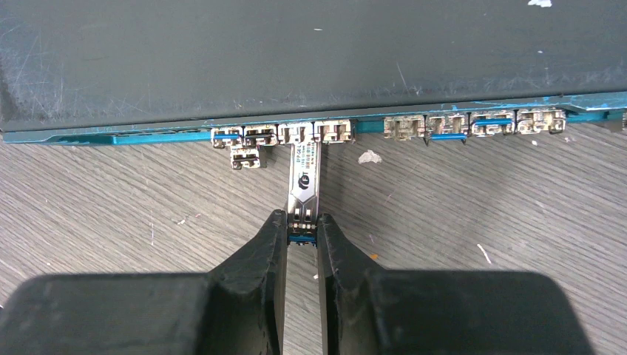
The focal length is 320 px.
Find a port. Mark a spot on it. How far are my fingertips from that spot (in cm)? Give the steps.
Where the fingertips would meet: pixel (303, 220), depth ≈ 14.9 cm
Port: pixel (333, 129), depth ≈ 11.8 cm
Ahead = object depth - fingertip depth = 11.8 - 14.9 = -3.1 cm
Right of the fingertips ≈ 1.2 cm
Down from the fingertips ≈ -3.7 cm
Total distance = sqrt(ahead^2 + right^2 + down^2) = sqrt((-3.1)^2 + 1.2^2 + (-3.7)^2) = 5.0 cm
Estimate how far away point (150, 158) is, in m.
0.175
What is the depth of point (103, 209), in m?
0.184
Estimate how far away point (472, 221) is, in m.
0.140
